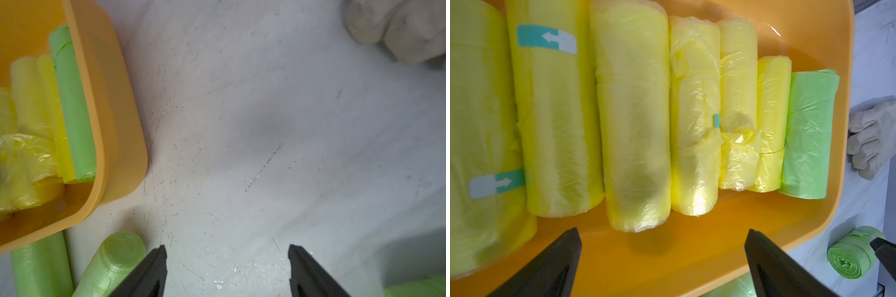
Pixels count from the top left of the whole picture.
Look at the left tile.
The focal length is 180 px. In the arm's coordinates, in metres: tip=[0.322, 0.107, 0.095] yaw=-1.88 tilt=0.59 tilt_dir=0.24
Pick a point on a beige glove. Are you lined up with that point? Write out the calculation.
Beige glove: at (414, 30)
Spot straight below the gripper: (255, 214)
Gap right in the image ≈ 0.115 m
Gap up in the image ≈ 0.134 m
Image right, in the arm's axes = (cos(yaw), sin(yaw)) = (cos(-1.88), sin(-1.88)) = (-0.304, -0.953)
Image up, in the arm's axes = (-sin(yaw), cos(yaw)) = (0.953, -0.304)
Move = gap right × image right + gap up × image up = 0.115 × (-0.304, -0.953) + 0.134 × (0.953, -0.304) = (0.093, -0.150) m
Target = tip + move = (0.322, 0.107) + (0.093, -0.150) = (0.415, -0.043) m
Length of the move = √(0.093² + (-0.150)²) = 0.176 m
Lined up (within 0.02 m)? 0.176 ≥ 0.02, so no
